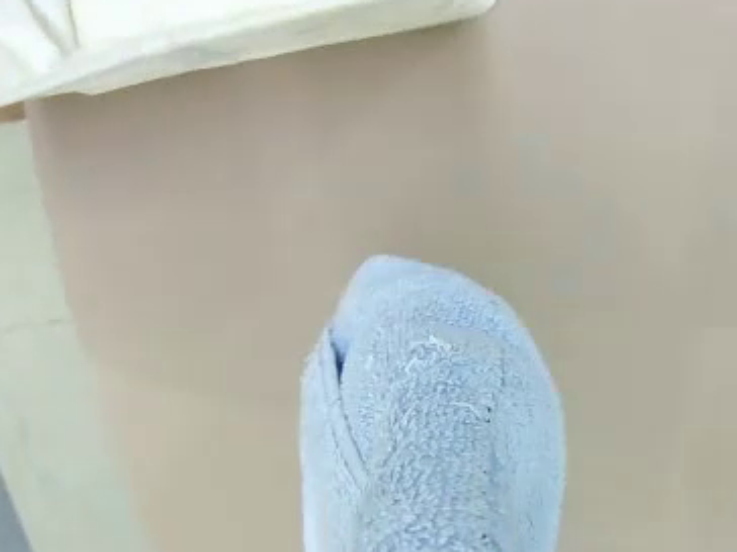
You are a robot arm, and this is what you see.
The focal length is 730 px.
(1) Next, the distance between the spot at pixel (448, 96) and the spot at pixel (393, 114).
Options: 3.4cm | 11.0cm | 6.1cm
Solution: 3.4cm
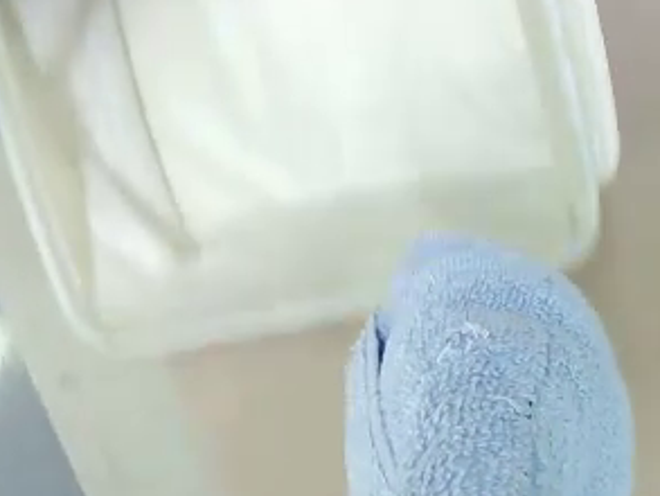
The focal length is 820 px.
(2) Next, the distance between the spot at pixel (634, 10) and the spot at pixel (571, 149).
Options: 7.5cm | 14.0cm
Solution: 14.0cm
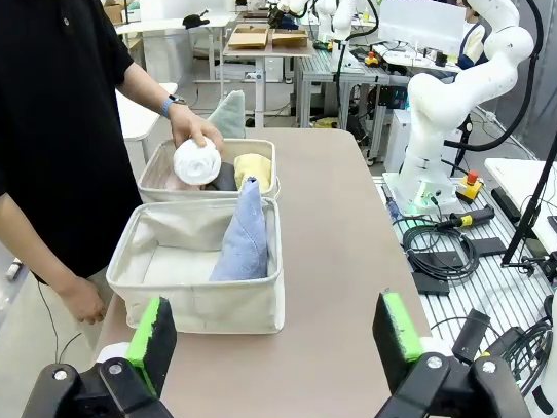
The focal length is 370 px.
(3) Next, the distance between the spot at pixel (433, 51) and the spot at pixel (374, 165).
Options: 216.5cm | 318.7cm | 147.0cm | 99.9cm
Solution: 99.9cm
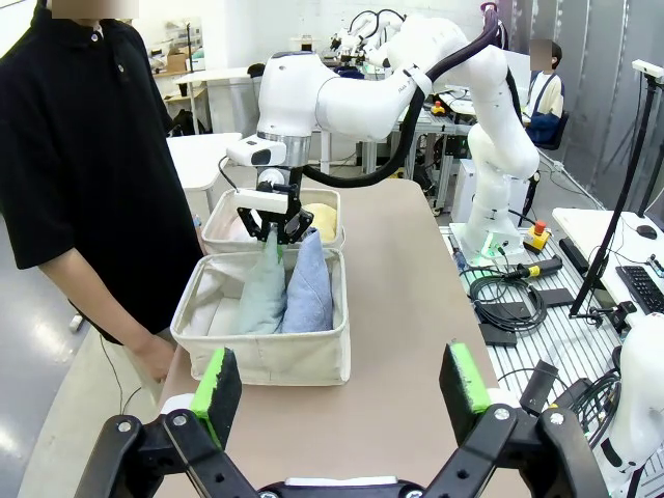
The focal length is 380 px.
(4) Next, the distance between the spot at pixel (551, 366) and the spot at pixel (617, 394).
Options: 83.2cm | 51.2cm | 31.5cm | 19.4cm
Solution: 31.5cm
